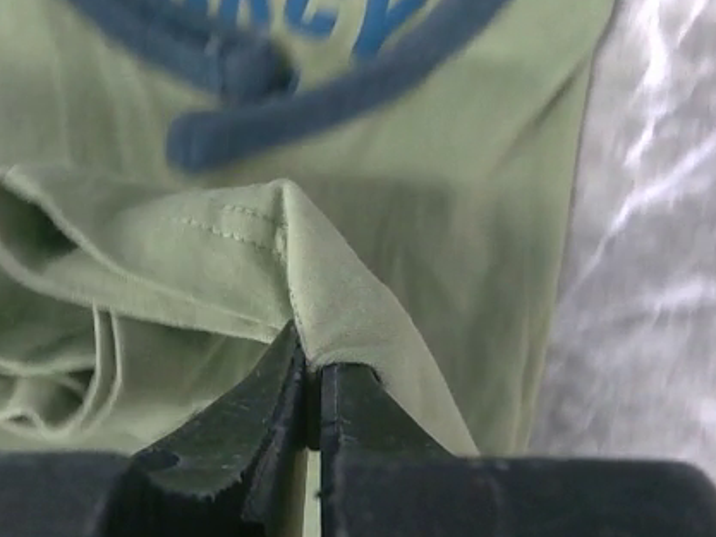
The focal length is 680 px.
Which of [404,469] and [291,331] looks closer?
[404,469]

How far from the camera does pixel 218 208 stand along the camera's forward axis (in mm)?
166

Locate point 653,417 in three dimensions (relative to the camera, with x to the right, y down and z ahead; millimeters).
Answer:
(98, 50, 228)

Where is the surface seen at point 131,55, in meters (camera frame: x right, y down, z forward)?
(-0.081, -0.076, 0.236)

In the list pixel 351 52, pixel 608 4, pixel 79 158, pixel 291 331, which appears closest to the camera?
pixel 291 331

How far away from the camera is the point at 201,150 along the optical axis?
0.745ft

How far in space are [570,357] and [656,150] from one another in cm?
7.3

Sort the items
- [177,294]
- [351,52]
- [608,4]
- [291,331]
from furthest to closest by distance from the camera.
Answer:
1. [351,52]
2. [608,4]
3. [177,294]
4. [291,331]

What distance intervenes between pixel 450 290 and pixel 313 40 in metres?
0.10

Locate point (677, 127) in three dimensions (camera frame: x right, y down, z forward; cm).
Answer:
(9.5, -4.2, 20.1)

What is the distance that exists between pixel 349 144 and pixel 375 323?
0.344ft

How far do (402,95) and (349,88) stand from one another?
17mm

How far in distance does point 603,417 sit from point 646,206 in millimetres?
74

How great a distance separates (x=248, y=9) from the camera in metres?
0.22

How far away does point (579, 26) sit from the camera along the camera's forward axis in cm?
20.0

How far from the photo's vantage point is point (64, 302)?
18.2 centimetres

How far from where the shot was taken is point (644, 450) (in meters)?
0.23

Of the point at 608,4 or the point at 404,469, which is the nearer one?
the point at 404,469

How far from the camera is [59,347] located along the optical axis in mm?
174

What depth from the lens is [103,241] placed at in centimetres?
16.0

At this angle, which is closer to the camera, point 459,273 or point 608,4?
point 608,4

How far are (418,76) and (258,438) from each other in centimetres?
15.7

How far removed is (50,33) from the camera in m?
0.24
